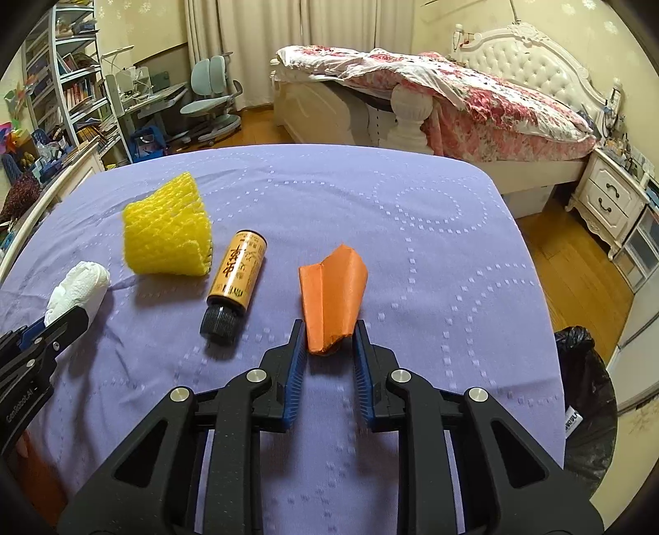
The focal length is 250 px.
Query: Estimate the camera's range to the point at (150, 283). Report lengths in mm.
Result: approx. 155 mm
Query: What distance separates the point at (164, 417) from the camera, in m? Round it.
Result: approx. 0.05 m
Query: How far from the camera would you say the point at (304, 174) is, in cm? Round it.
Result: approx. 23 cm
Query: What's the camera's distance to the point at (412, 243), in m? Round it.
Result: approx. 0.17 m
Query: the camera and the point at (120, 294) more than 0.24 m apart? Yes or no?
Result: no
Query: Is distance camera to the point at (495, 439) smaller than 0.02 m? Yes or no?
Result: no
